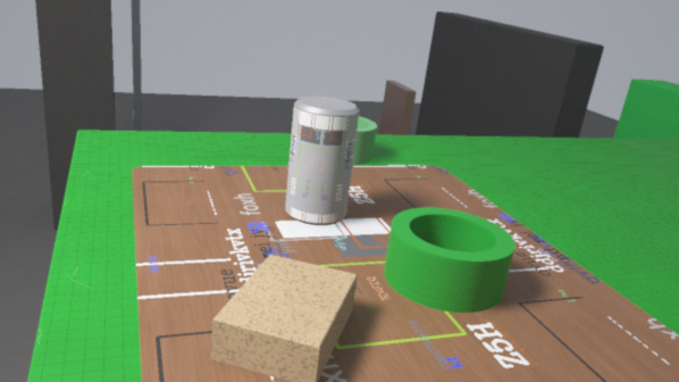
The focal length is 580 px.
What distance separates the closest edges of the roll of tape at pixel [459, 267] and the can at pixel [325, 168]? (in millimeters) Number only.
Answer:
82
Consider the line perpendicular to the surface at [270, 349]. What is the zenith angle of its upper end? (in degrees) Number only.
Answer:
90
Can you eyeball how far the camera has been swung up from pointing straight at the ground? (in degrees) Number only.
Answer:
69
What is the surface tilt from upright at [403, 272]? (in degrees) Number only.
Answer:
0
